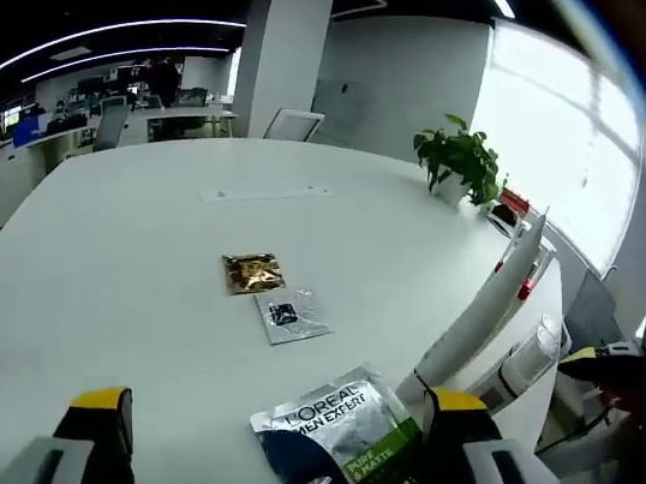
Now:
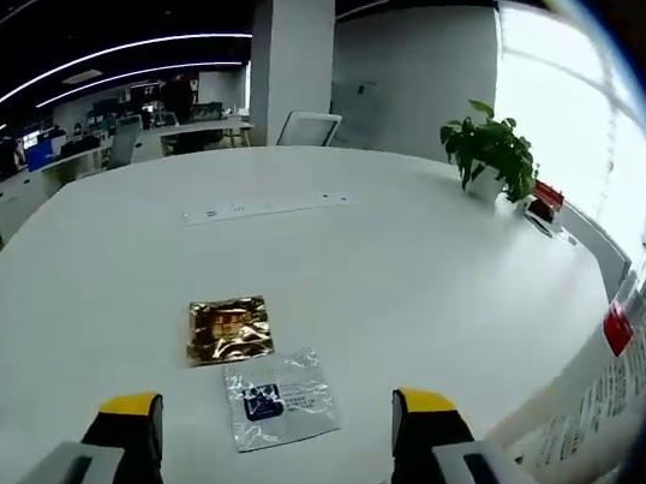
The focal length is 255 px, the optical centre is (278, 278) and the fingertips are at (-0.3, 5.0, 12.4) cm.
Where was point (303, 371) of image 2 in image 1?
[307, 298]
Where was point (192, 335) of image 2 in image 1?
[228, 276]
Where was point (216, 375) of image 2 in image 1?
[250, 299]
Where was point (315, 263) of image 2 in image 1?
[306, 236]
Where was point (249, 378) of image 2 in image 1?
[273, 300]
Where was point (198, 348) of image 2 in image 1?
[234, 284]
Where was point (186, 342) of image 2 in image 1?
[225, 280]
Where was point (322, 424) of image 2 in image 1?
[322, 329]
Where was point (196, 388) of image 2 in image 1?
[236, 308]
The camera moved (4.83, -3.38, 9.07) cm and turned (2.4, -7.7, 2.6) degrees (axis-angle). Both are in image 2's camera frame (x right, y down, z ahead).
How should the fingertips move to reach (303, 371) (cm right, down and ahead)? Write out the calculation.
Match in image 1: (307, 298)
Lens distortion: small
Corrected for the turn = (307, 298) rotated by (-2.4, 7.7, -2.6) degrees = (344, 307)
Disparity in y = 307 - 371 = -64 px
Pixels from centre = 307 - 278 = 29 px
Depth = (focal length * move down - pixels from centre * move ahead) / disparity = (255 * (-3.38) - 29 * 9.07) / (-64) = (-861.9 - 263.03) / (-64) = -1124.93 / (-64) = 17.6 cm
Right of the camera ≈ 1.8 cm
Down from the camera ≈ 6.7 cm
From the fingertips = (right, down, depth) - fingertips = (1.8, 6.7, 17.6) - (-0.3, 5.0, 12.4) = (2.1, 1.7, 5.2) cm
Is that point where the fingertips would close? no
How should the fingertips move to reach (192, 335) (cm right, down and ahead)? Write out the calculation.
Match in image 1: (228, 276)
Lens distortion: small
Corrected for the turn = (228, 276) rotated by (-2.4, 7.7, -2.6) degrees = (263, 288)
Disparity in x = 263 - 192 = 71 px
Pixels from centre = 263 - 278 = -15 px
Depth = (focal length * move right - pixels from centre * move ahead) / disparity = (255 * 4.83 - (-15) * 9.07) / 71 = (1231.65 - (-136.05)) / 71 = 1367.7 / 71 = 19.3 cm
Right of the camera ≈ -6.9 cm
Down from the camera ≈ 4.6 cm
From the fingertips = (right, down, depth) - fingertips = (-6.9, 4.6, 19.3) - (-0.3, 5.0, 12.4) = (-6.6, -0.4, 6.9) cm
Is that point where the fingertips would close? no
